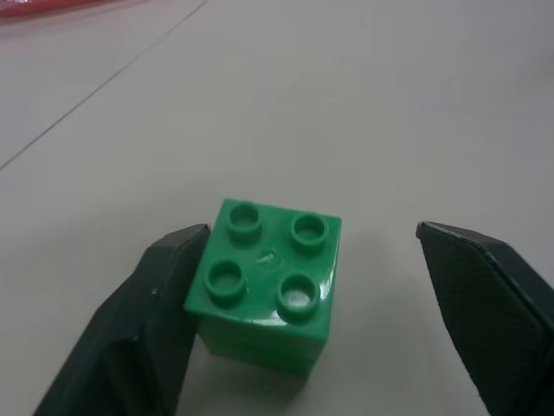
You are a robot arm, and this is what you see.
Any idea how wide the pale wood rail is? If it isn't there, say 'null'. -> null
